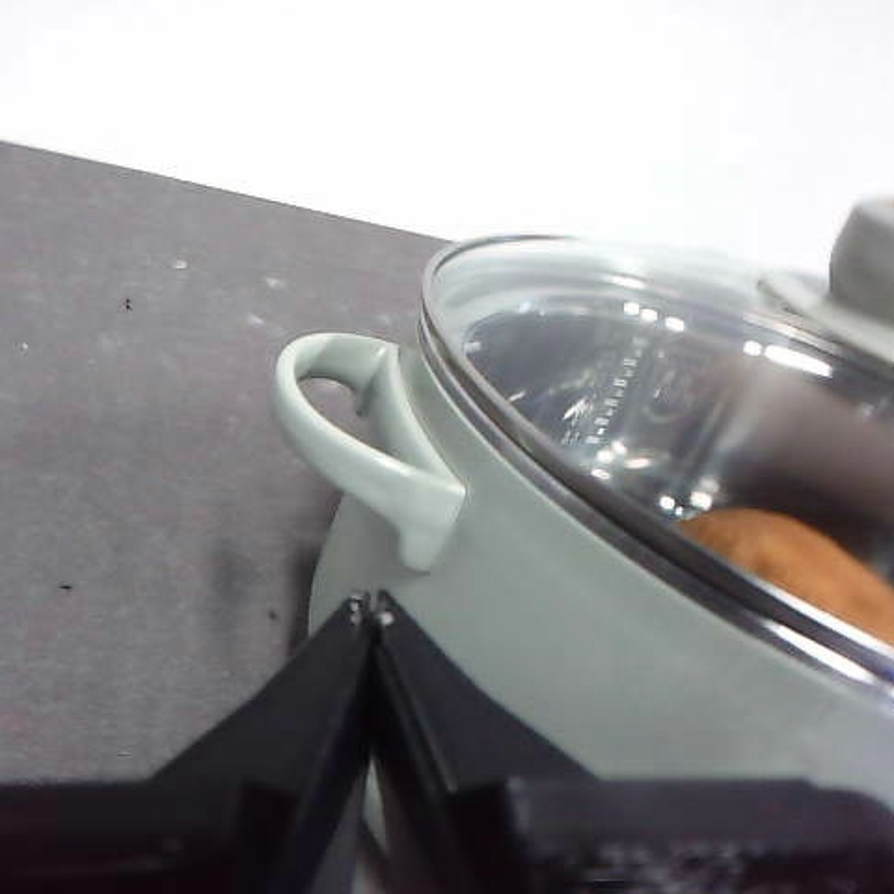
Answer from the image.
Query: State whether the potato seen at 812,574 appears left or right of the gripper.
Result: right
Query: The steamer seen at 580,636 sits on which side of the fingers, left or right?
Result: right
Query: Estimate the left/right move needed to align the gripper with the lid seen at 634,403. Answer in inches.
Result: 4.2 inches to the right
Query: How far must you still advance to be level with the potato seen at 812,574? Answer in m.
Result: 0.125 meters
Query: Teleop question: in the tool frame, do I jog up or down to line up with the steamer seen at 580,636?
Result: down
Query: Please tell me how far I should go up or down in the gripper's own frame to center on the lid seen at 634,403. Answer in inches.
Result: 1.3 inches down
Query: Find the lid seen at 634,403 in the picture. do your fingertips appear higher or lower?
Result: lower
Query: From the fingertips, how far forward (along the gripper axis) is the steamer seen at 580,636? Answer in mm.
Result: 39 millimeters
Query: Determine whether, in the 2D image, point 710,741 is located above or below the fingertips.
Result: below
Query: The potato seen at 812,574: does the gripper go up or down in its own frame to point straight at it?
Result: down
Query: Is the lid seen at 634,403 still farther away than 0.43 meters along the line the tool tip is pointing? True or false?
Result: false
